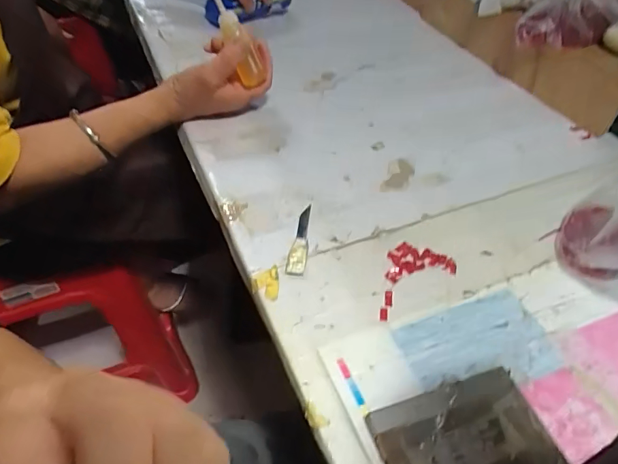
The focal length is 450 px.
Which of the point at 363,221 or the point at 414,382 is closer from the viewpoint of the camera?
the point at 414,382

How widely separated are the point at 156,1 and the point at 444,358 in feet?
2.321

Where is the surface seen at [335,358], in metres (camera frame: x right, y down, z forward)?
(0.018, 0.087, 0.311)

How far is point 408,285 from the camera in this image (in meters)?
0.357

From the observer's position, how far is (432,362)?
30.9 centimetres

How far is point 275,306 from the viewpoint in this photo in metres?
0.340

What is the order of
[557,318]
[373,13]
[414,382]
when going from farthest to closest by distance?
[373,13] → [557,318] → [414,382]

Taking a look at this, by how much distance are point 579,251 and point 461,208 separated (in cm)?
10.2

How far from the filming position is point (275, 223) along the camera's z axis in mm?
393

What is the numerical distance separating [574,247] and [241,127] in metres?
0.340

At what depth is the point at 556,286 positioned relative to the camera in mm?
354

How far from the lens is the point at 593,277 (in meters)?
0.359

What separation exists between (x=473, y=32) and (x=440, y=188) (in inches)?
12.36

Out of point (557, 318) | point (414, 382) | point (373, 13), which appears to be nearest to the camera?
point (414, 382)

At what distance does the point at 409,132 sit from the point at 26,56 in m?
0.480

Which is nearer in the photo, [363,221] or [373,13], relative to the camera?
[363,221]

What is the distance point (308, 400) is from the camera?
0.953ft

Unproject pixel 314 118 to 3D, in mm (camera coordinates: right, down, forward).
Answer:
(6, -125, 502)

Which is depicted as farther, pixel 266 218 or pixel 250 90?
pixel 250 90

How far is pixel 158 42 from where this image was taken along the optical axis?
0.643m

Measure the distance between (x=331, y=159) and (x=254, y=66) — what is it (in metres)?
0.124

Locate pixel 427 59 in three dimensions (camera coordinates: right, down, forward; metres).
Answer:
(0.151, -0.220, 0.584)

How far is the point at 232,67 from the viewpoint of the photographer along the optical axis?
1.537 ft
